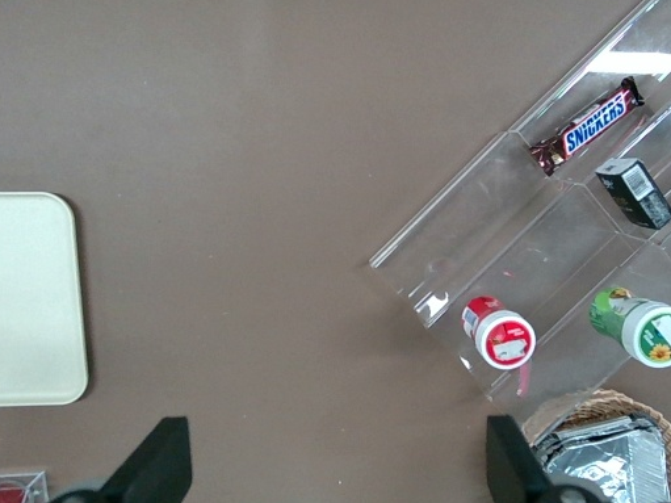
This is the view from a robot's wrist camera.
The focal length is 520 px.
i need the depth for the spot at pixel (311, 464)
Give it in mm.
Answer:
About 668 mm.
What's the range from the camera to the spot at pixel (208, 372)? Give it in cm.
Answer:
About 65.3 cm.
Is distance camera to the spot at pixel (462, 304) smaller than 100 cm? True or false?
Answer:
True.
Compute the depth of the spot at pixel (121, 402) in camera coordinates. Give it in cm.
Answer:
About 66.4 cm.
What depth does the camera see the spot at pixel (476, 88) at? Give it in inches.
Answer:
About 23.3 in.
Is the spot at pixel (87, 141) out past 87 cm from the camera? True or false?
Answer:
False.
